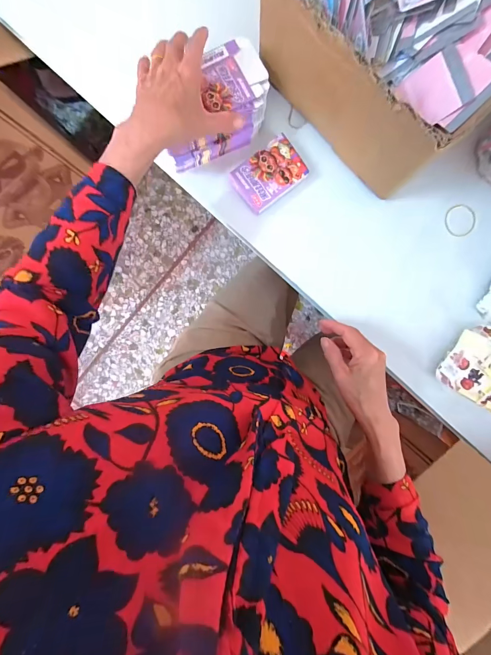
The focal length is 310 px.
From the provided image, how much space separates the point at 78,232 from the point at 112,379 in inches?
36.94

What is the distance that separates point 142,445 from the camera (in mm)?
215

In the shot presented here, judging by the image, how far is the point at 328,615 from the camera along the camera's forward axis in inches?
7.88

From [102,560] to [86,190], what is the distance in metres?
0.297

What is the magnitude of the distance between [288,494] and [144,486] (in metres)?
0.130

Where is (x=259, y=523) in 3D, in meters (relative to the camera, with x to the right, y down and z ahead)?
(0.010, 0.142, 0.225)

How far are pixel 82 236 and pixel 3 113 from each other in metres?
0.436

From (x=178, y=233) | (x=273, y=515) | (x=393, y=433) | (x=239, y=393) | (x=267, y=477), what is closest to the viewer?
(x=273, y=515)

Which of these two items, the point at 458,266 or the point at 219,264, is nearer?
the point at 458,266

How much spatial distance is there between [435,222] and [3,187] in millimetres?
818

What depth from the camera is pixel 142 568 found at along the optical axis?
168 millimetres

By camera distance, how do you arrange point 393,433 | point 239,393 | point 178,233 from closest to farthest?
1. point 239,393
2. point 393,433
3. point 178,233

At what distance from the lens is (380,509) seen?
1.219ft

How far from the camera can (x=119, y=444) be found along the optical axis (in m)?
0.204

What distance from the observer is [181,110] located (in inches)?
12.51

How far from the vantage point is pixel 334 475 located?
0.333 metres

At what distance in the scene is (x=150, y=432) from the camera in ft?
0.733

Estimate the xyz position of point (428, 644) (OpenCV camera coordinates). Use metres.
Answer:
(0.157, 0.272, 0.266)

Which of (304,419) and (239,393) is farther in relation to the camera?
(304,419)

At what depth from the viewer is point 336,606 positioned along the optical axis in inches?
8.15

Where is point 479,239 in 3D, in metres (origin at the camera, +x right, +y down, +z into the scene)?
(0.338, -0.127, 0.447)

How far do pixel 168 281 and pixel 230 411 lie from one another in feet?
2.922

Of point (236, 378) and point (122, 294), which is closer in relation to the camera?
point (236, 378)
